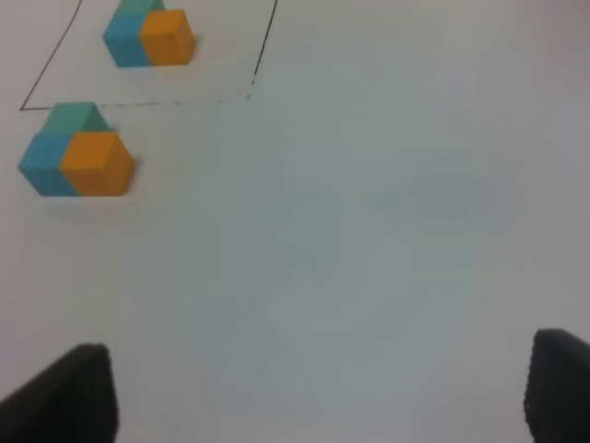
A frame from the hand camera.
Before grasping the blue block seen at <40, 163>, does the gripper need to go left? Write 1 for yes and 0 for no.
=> 1
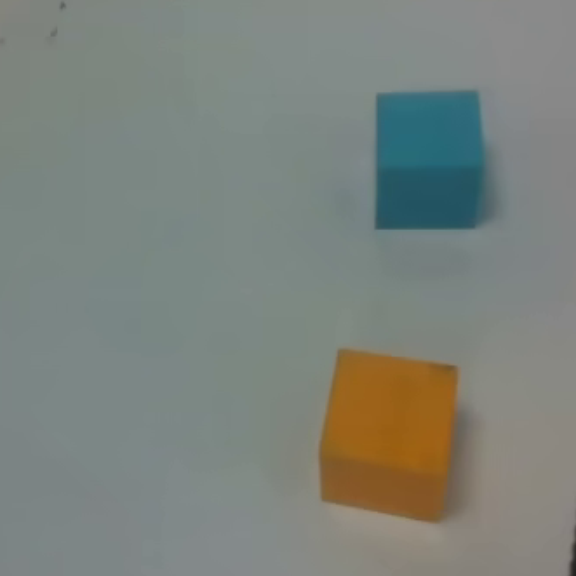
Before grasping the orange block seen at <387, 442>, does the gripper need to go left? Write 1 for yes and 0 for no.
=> 0
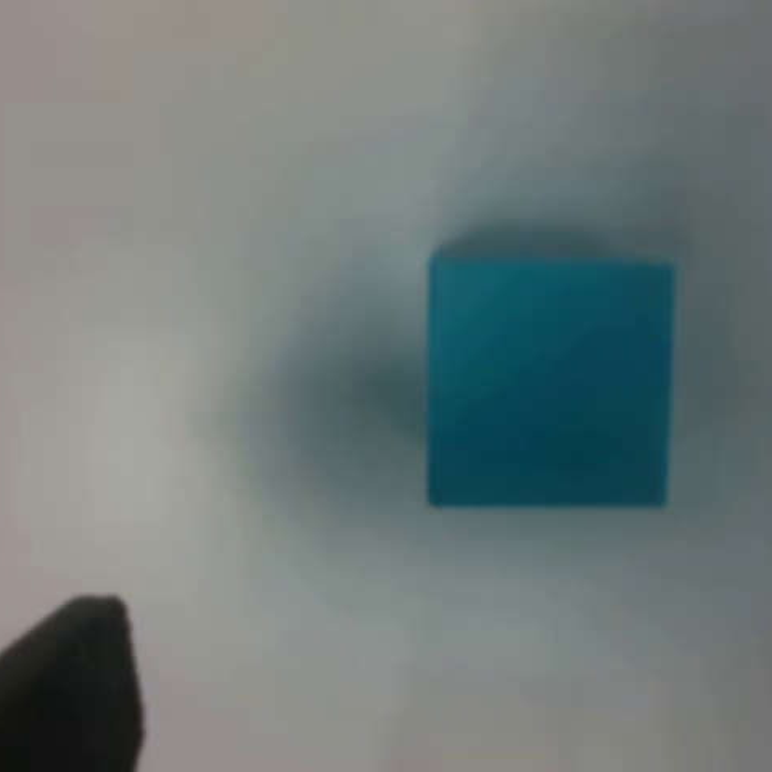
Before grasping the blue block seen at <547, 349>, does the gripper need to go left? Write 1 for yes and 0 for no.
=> 0
